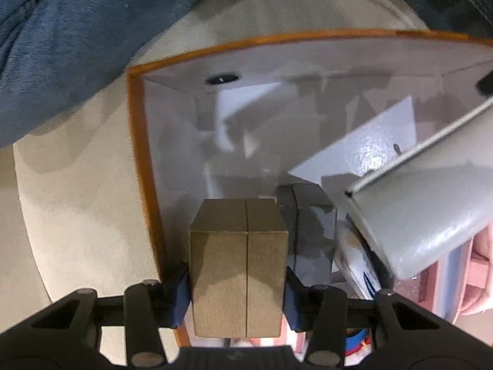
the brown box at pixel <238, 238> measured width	0.04m
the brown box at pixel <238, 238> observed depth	0.12m
